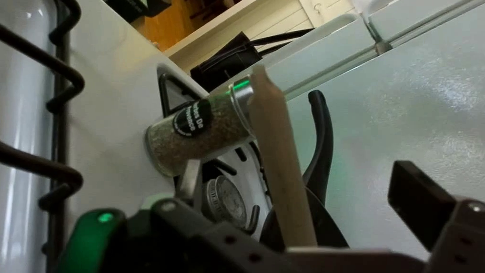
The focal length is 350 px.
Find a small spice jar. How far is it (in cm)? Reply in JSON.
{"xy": [205, 129], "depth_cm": 23.4}
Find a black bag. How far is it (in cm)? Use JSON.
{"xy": [237, 55], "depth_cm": 156.1}
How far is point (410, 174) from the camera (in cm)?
14.1
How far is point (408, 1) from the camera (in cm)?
58.9
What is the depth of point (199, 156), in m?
0.245
